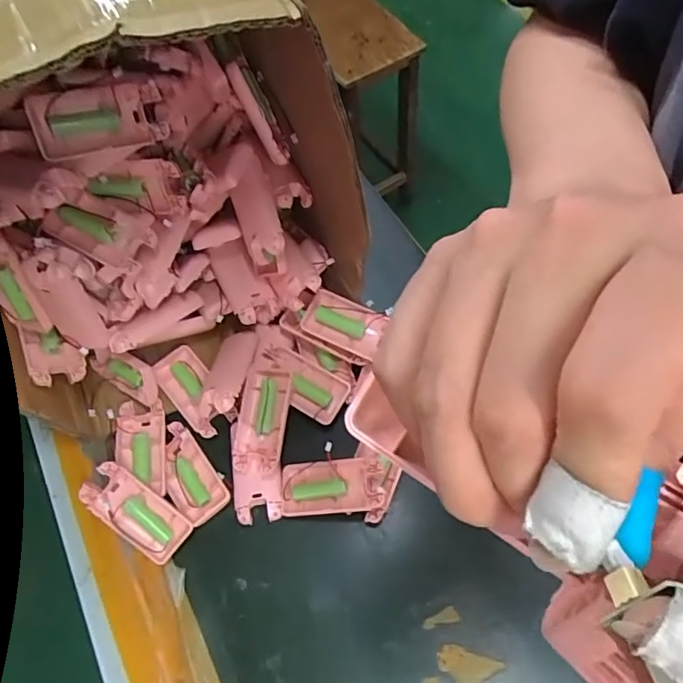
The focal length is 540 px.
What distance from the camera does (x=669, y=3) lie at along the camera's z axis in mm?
216

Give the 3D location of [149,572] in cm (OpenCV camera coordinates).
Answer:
(-16.4, 19.7, 45.9)

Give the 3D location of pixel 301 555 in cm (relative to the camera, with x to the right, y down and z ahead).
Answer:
(-3.5, 18.5, 46.5)

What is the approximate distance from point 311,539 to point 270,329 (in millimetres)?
201

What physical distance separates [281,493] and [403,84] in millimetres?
1290

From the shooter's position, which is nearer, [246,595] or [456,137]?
[246,595]

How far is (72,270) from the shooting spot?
417 mm

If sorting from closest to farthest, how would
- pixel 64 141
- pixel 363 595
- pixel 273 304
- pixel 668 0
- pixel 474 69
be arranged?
pixel 668 0
pixel 64 141
pixel 363 595
pixel 273 304
pixel 474 69

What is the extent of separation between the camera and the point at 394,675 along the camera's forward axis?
0.42 meters

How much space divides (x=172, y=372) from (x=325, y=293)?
174mm

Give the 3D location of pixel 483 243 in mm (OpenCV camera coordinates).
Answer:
(36, -24, 134)

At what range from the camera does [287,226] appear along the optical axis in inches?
22.16

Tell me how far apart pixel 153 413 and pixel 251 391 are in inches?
3.85

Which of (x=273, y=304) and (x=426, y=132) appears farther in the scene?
(x=426, y=132)

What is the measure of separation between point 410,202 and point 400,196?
4.6 cm

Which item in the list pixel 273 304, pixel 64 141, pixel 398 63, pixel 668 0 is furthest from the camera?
pixel 398 63

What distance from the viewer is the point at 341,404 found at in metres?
0.50

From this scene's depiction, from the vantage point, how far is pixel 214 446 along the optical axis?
50.6cm

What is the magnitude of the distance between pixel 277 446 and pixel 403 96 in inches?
50.09

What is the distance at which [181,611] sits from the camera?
0.44 metres

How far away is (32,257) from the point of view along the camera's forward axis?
1.342 feet

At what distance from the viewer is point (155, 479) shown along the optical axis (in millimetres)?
496
